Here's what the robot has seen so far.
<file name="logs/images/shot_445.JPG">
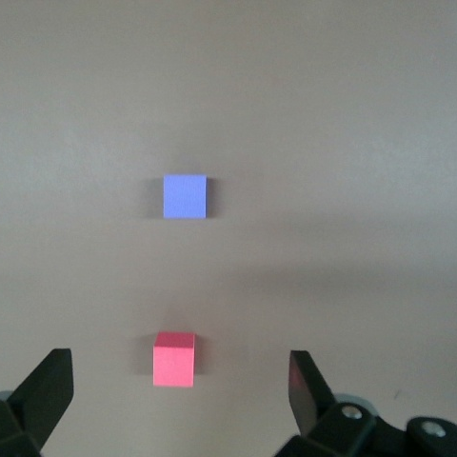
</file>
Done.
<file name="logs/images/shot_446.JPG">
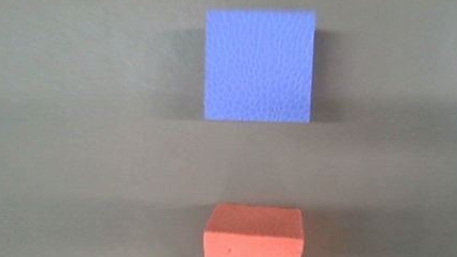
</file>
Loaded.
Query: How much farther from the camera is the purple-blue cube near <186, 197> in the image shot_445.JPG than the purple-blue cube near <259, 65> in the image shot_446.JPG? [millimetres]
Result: 294 millimetres.
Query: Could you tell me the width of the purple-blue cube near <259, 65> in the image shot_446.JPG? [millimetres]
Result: 62 millimetres.
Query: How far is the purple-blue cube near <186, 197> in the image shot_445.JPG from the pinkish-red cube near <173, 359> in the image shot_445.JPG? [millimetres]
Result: 245 millimetres.
